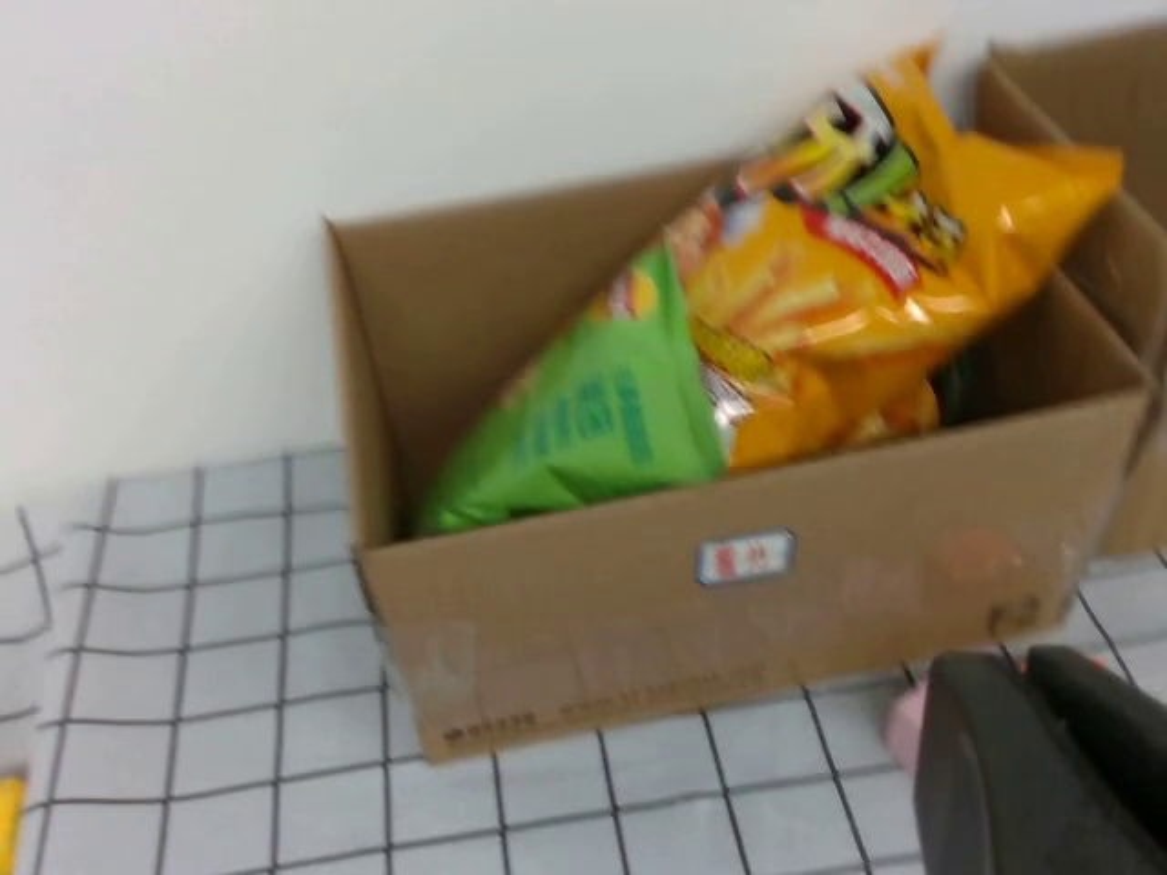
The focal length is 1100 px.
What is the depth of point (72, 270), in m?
0.544
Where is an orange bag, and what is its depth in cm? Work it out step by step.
Location: (881, 236)
Edges: (738, 167), (966, 344)
Apparent span = sqrt((966 - 738)^2 + (344 - 167)^2) = 289 px
Real span: about 13.3 cm
Distance = focal length * real span / apparent span = 1100 * 13.3 / 289 = 50.6 cm
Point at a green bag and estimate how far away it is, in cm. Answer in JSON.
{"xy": [606, 420], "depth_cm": 42.3}
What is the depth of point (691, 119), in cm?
54.7
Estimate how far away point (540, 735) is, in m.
0.494
